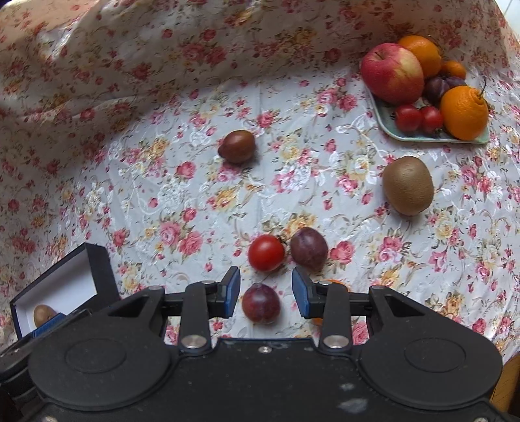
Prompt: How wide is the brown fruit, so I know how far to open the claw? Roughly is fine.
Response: 0.04 meters

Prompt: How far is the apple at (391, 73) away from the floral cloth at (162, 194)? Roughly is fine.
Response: 0.28 meters

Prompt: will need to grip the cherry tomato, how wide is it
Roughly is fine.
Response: 0.03 meters

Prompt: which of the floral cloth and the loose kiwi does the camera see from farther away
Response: the floral cloth

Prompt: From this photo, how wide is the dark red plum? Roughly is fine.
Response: 0.03 meters

